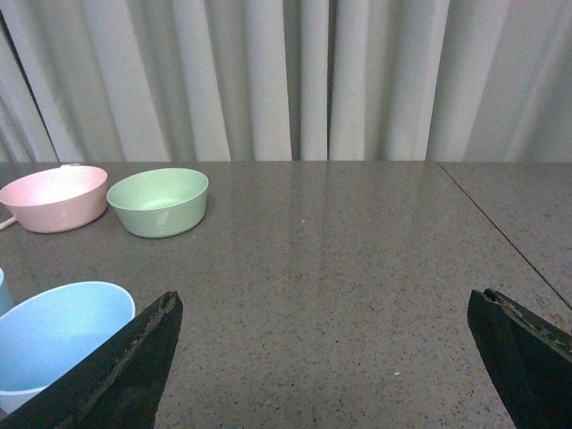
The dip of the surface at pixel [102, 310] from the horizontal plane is 73 deg.
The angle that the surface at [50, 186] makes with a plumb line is 29 deg.
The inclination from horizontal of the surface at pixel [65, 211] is 79 deg.
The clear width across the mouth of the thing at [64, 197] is 109 millimetres.
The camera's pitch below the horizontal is 29 deg.
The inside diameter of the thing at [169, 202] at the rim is 113 millimetres.
